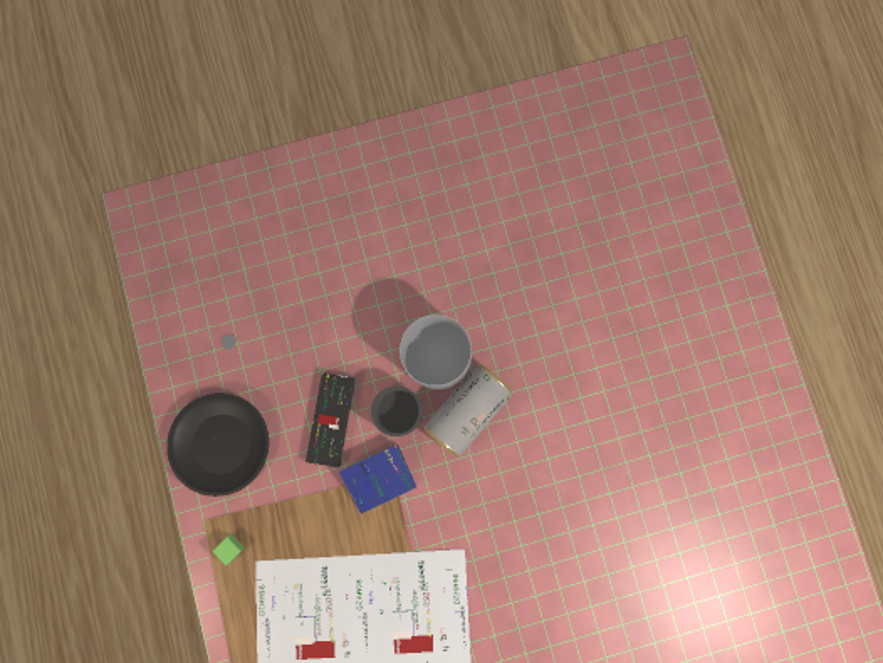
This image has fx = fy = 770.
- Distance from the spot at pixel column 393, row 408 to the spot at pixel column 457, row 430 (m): 0.117 m
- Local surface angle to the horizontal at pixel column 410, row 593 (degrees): 0 deg
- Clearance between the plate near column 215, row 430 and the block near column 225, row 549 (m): 0.056 m
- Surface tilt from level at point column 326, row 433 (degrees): 0 deg
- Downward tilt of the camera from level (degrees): 82 deg
